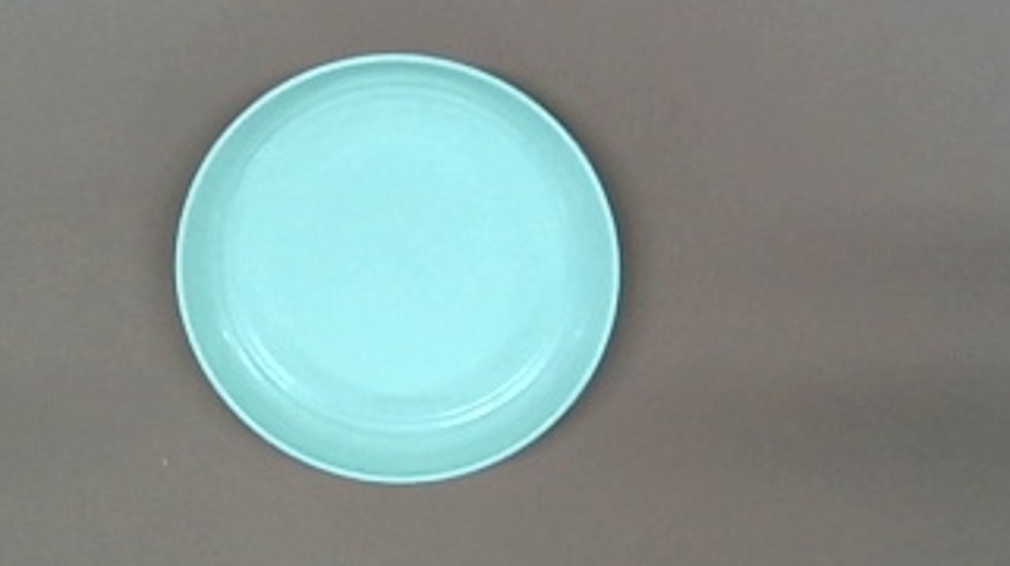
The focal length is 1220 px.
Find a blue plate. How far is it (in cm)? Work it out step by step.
Position in the image: (401, 253)
Endpoints: (177, 268), (618, 268)
Span in the image = 618 − 177 = 441 px
Real span ≈ 19.8 cm
Depth = focal length × real span / span in the image = 1220 × 19.8 / 441 = 54.8 cm
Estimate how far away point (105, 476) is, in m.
0.59
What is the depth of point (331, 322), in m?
0.57
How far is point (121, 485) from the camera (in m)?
0.59
